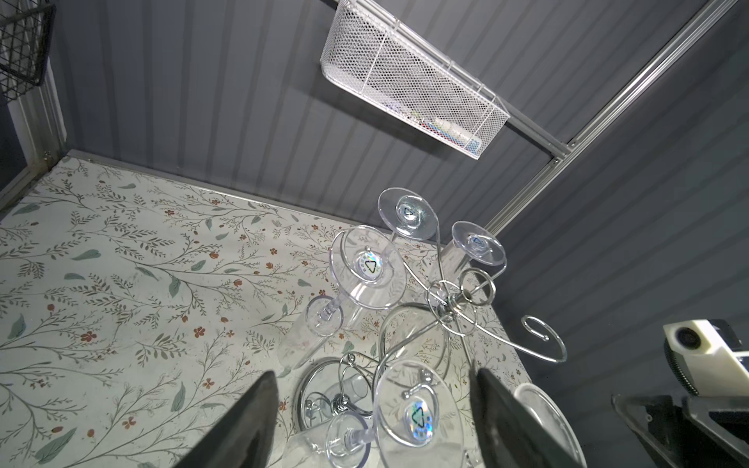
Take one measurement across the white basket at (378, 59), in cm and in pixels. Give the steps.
True size: about 38.8 cm
Opposite edges: (331, 26), (488, 143)
Apparent size = sqrt((488 - 331)^2 + (143 - 26)^2) = 196 px
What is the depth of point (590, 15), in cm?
57.3
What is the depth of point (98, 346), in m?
0.358
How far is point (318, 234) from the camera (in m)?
0.704
